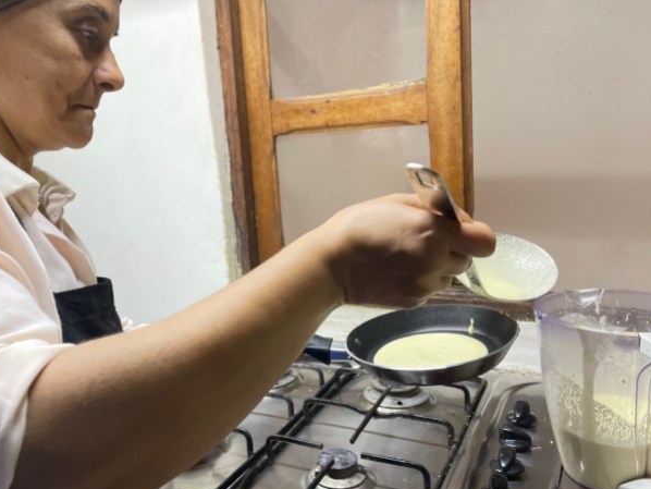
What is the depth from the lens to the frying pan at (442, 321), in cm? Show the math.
Edge pixels: (345, 345), (516, 338)
Real size across the line of sight ≈ 30.9 cm
Apparent size = √((516 − 345)² + (345 − 338)²) = 171 px
Focal length ≈ 600 px
Depth = focal length × real size ÷ apparent size = 600 × 30.9 ÷ 171 = 108.4 cm
